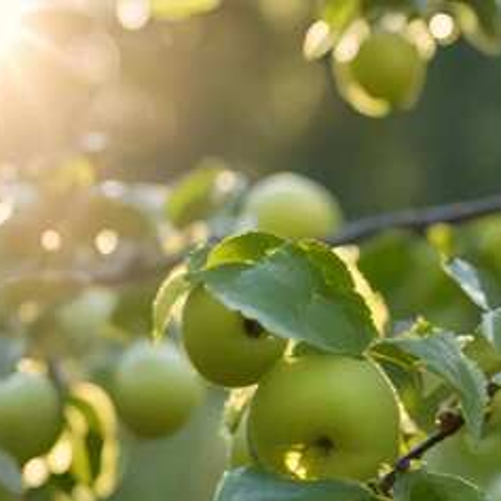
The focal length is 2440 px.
Q1. Does the green leaf near column 299, row 297 surpass 8.9 centimetres in width? Reply YES or NO.
A1. NO

Q2. Tell me the actual length of the green leaf near column 299, row 297. Tell me briefly.
A2. 6.5 centimetres end to end.

Q3. Let me know the depth of the green leaf near column 299, row 297. Answer in a sentence.
A3. The depth is 89.2 centimetres.

